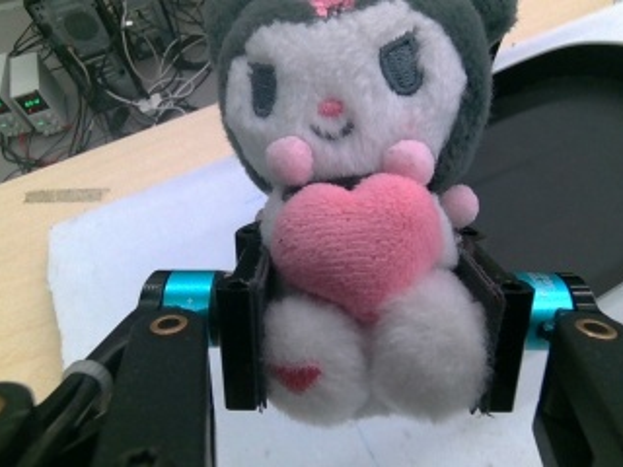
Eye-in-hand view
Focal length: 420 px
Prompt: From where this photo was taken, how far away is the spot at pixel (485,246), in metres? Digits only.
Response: 0.248

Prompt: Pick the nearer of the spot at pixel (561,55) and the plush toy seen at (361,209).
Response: plush toy seen at (361,209)

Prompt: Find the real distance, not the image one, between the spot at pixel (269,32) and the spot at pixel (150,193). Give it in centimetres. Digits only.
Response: 25.1

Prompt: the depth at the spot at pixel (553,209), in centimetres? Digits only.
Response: 26.0

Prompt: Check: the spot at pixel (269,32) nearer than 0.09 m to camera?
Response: yes

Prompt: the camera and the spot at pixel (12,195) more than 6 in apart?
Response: yes

